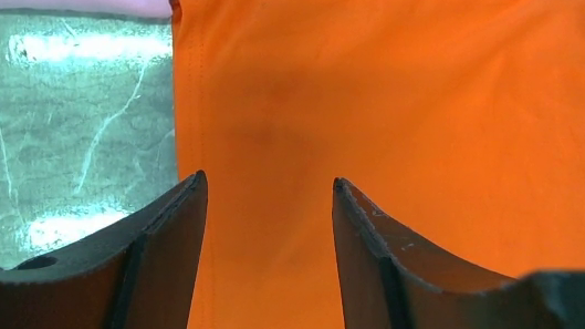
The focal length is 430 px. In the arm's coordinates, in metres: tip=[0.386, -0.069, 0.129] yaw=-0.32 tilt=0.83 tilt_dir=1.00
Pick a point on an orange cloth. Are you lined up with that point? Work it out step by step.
Orange cloth: at (480, 110)
Spot straight below the gripper: (227, 149)
Gap right in the image ≈ 0.174 m
Gap up in the image ≈ 0.024 m
Image right, in the arm's axes = (cos(yaw), sin(yaw)) = (cos(-0.32), sin(-0.32)) = (0.949, -0.315)
Image up, in the arm's axes = (-sin(yaw), cos(yaw)) = (0.315, 0.949)
Move = gap right × image right + gap up × image up = 0.174 × (0.949, -0.315) + 0.024 × (0.315, 0.949) = (0.173, -0.032) m
New position = tip + move = (0.386, -0.069) + (0.173, -0.032) = (0.559, -0.101) m
Distance to move = √(0.173² + (-0.032)²) = 0.176 m
Lined up (within 0.02 m)? 0.176 ≥ 0.02, so no
